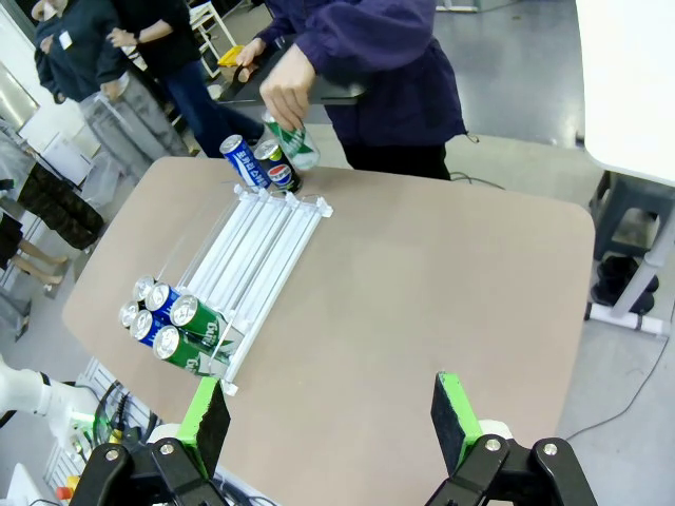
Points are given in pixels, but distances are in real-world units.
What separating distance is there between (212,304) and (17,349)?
3733mm

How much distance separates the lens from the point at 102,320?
0.812 meters

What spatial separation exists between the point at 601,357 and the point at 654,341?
0.869 feet

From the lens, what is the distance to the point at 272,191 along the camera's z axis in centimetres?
79.8

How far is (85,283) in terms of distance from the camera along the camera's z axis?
921 mm

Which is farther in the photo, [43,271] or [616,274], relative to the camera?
[43,271]

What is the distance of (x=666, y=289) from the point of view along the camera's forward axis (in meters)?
1.173

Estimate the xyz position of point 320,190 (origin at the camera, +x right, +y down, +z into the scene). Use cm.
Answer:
(-3.6, -14.6, 74.7)

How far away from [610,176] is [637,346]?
0.728 m

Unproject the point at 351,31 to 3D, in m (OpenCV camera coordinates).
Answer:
(0.020, -0.342, 0.489)

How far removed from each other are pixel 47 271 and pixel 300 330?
3676mm

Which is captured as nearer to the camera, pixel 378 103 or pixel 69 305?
pixel 378 103

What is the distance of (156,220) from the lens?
0.917m

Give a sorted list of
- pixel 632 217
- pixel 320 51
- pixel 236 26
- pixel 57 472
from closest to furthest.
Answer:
1. pixel 320 51
2. pixel 57 472
3. pixel 632 217
4. pixel 236 26

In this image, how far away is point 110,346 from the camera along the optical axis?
0.757 meters

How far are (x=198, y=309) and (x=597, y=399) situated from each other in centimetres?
139.2

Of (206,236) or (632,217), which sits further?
(632,217)

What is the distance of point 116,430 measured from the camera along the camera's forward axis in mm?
784

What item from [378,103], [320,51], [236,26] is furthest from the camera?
[236,26]

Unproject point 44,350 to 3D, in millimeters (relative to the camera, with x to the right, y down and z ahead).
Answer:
(-2536, 750, 2546)

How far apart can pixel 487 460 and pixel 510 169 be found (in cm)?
186.2

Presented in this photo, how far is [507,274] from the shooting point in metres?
0.532

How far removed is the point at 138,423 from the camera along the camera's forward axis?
2.634 feet
